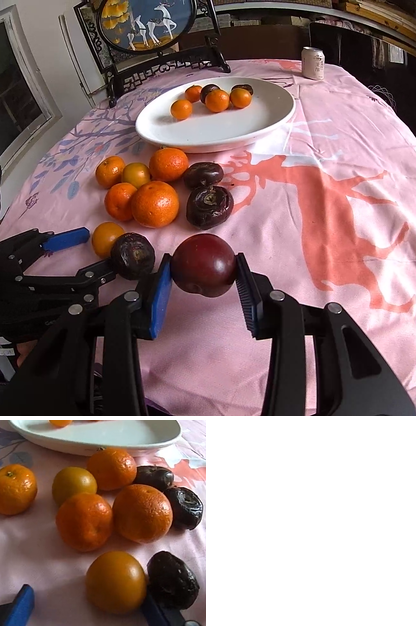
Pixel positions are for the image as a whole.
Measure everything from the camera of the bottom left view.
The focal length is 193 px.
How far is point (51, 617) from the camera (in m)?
0.11
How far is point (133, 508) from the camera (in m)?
0.12
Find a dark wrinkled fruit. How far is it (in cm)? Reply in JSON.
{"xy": [173, 580], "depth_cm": 9.4}
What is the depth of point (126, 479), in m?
0.15
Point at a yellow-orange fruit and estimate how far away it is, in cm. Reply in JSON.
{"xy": [116, 582], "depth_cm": 9.7}
